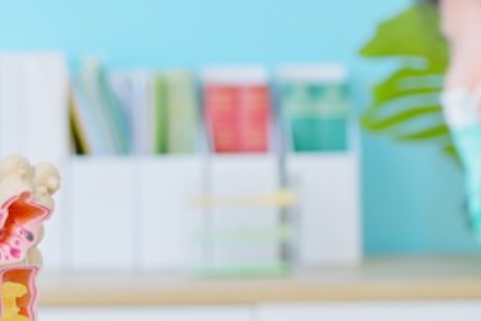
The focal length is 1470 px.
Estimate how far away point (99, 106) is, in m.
2.506
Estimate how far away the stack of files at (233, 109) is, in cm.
249.8
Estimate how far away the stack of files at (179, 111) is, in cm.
252.3
